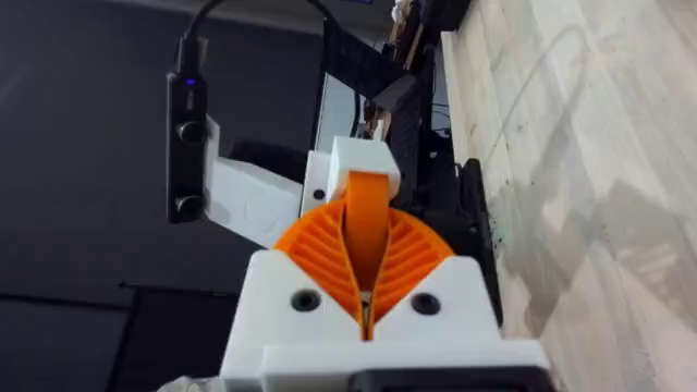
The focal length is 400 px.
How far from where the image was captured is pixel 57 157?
225.9 cm

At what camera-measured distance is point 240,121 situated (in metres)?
2.485

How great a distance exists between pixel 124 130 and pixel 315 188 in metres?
2.533

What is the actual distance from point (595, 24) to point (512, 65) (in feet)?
0.408

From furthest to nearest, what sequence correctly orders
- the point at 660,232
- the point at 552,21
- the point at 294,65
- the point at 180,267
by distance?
the point at 294,65 > the point at 180,267 > the point at 552,21 > the point at 660,232

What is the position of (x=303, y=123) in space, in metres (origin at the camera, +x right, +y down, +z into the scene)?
(-0.311, -0.415, 2.485)

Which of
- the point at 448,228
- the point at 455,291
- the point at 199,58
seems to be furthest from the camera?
the point at 448,228

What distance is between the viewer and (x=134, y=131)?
7.842 feet

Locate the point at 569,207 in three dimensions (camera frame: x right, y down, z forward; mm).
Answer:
(163, 13, 302)

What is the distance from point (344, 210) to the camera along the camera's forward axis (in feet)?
0.594

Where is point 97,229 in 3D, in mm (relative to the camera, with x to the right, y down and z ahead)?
(-1343, 206, 2091)

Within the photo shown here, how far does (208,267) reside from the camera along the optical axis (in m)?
2.040

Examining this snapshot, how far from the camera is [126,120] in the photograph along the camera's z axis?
2422 mm

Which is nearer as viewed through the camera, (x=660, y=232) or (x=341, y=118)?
(x=660, y=232)

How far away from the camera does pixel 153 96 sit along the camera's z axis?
99.50 inches

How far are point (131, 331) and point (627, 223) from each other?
1.856 metres

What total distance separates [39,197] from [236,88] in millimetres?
1257

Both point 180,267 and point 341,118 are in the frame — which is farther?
point 341,118

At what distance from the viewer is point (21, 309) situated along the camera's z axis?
6.146 ft

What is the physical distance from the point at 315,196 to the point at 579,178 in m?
0.196

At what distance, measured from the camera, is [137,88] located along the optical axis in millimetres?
2542

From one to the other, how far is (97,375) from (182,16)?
237.5 cm

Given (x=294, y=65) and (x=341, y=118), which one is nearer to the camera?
(x=341, y=118)
